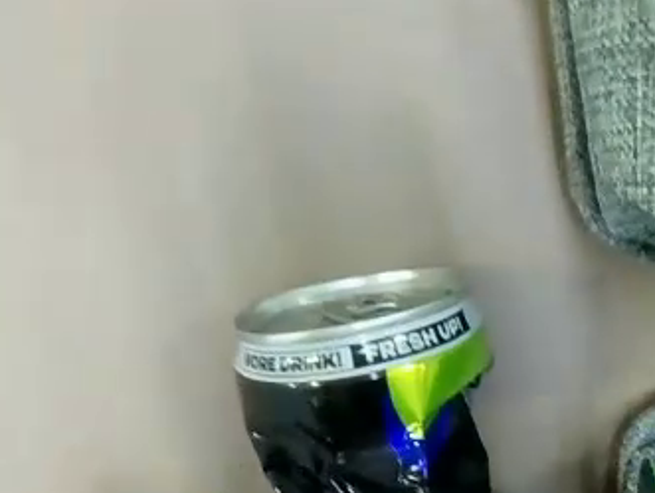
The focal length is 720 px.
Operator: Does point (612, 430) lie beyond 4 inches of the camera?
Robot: Yes
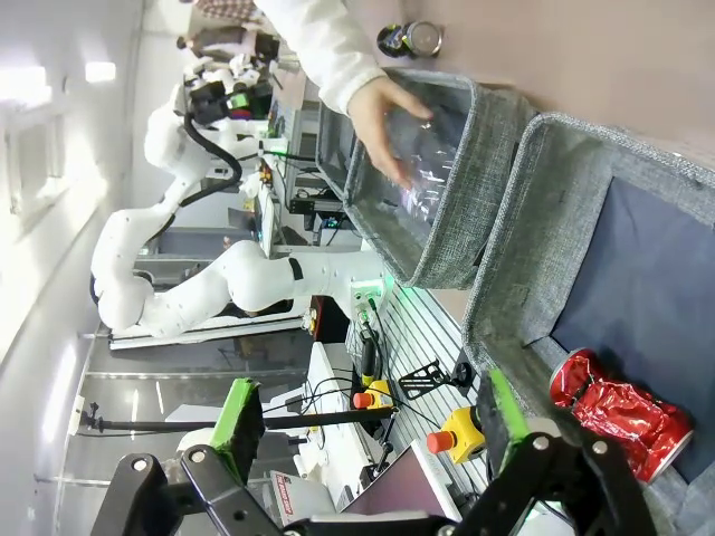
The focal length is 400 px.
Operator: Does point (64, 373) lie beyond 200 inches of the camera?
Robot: No
